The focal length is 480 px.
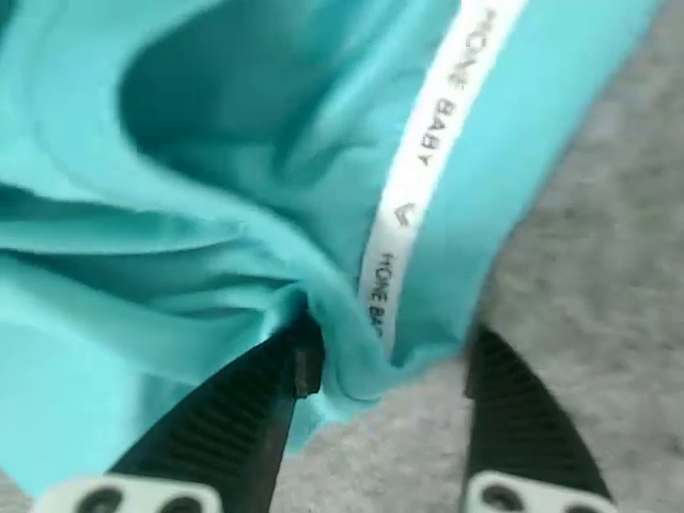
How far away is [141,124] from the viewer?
89 millimetres

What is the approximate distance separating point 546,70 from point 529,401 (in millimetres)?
62

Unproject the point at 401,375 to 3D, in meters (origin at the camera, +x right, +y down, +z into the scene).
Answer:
(0.012, 0.029, 0.119)

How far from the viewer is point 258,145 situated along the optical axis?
9.3 centimetres

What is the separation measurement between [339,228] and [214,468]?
50 millimetres

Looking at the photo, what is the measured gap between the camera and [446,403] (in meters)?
0.128

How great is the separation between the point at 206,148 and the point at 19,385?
97mm

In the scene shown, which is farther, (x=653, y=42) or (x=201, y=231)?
(x=201, y=231)

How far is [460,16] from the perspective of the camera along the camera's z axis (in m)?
0.080

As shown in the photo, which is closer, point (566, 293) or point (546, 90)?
point (546, 90)

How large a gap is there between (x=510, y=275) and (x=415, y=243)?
2.2 cm

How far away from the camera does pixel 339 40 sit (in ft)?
0.276

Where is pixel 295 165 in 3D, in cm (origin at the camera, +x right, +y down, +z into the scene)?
(-1.1, -1.8, 9.3)

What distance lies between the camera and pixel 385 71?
0.277ft

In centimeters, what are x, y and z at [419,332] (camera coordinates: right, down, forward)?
(1.6, 1.8, 11.6)

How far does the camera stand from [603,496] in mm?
75

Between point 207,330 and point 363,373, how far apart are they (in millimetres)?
40

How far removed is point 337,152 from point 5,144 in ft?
0.207

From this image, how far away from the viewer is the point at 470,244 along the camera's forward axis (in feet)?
0.331

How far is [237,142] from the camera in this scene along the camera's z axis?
0.093 metres

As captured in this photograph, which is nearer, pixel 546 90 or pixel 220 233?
pixel 546 90
